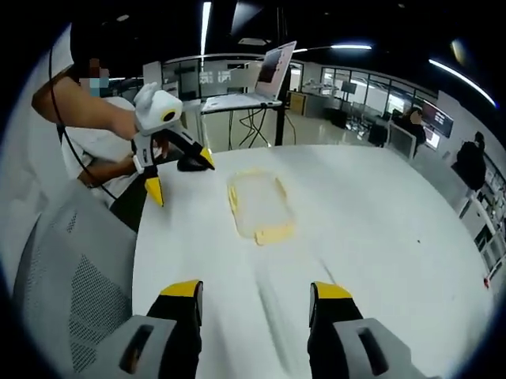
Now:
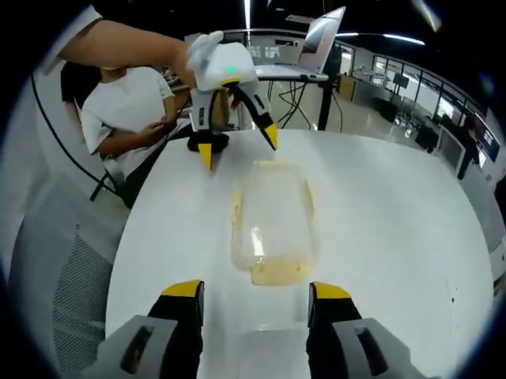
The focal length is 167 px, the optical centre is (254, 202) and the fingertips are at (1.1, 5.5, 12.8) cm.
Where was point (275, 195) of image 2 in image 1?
[257, 191]
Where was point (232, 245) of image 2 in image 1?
[235, 224]
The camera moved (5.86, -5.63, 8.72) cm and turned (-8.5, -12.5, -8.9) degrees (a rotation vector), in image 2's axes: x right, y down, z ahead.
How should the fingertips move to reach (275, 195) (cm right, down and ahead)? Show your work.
In image 1: (257, 191)
Lens distortion: small
Corrected for the turn = (257, 191) rotated by (8.5, 12.5, 8.9) degrees = (298, 169)
Disparity in y = 169 - 195 = -26 px
Pixels from centre = 169 - 202 = -33 px
Depth = (focal length * move down - pixels from centre * move ahead) / disparity = (167 * (-5.63) - (-33) * 8.72) / (-26) = (-940.21 - (-287.76)) / (-26) = -652.45 / (-26) = 25.1 cm
Right of the camera = (x - centre x) * depth / focal length = (275 - 254) * 25.1 / 167 = 3.2 cm
Down from the camera = (y - centre y) * depth / focal length = (195 - 202) * 25.1 / 167 = -1.1 cm
From the fingertips = (right, down, depth) - fingertips = (3.2, -1.1, 25.1) - (1.1, 5.5, 12.8) = (2.1, -6.6, 12.3) cm
Between the fingers? no
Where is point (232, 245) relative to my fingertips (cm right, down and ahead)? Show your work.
In image 1: (235, 224)
Lens distortion: small
Corrected for the turn = (235, 224) rotated by (8.5, 12.5, 8.9) degrees = (270, 199)
Disparity in y = 199 - 245 = -46 px
Pixels from centre = 199 - 202 = -3 px
Depth = (focal length * move down - pixels from centre * move ahead) / disparity = (167 * (-5.63) - (-3) * 8.72) / (-46) = (-940.21 - (-26.16)) / (-46) = -914.05 / (-46) = 19.9 cm
Right of the camera: about -2.8 cm
Down from the camera: about 5.3 cm
From the fingertips = (right, down, depth) - fingertips = (-2.8, 5.3, 19.9) - (1.1, 5.5, 12.8) = (-3.9, -0.2, 7.1) cm
Between the fingers? no
